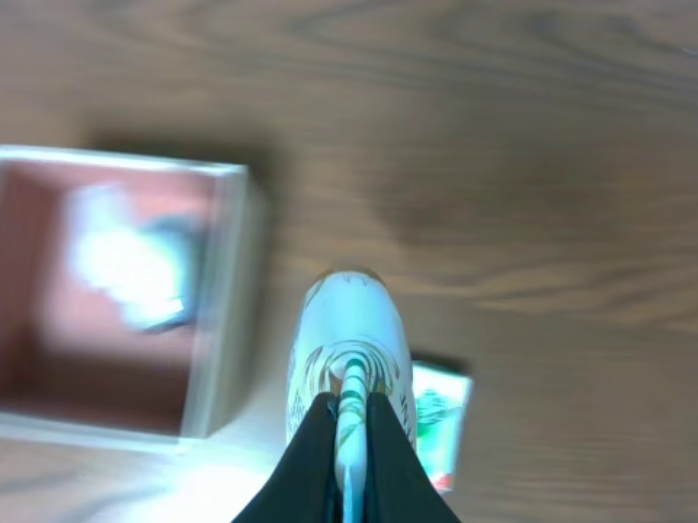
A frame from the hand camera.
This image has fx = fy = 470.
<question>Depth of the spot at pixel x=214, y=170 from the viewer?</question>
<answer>about 338 mm</answer>
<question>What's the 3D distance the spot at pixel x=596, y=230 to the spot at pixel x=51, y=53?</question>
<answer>about 543 mm</answer>
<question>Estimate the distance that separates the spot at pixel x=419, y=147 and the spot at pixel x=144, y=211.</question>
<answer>about 257 mm</answer>
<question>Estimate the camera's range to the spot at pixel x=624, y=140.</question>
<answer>about 420 mm</answer>
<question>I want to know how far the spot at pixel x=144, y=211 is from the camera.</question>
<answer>about 428 mm</answer>
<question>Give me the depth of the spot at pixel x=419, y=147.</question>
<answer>about 428 mm</answer>
